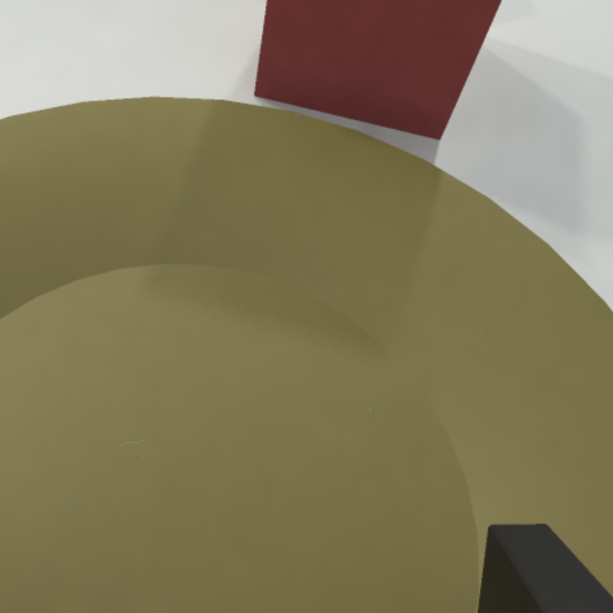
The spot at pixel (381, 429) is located 2.2 inches from the end effector's fingertips.
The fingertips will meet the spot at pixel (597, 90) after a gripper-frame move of 4.4 inches right, 2.6 inches up and 5.2 inches forward.
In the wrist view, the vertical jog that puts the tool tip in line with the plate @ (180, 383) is 0.4 inches up.
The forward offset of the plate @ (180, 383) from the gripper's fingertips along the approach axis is 1.9 inches.
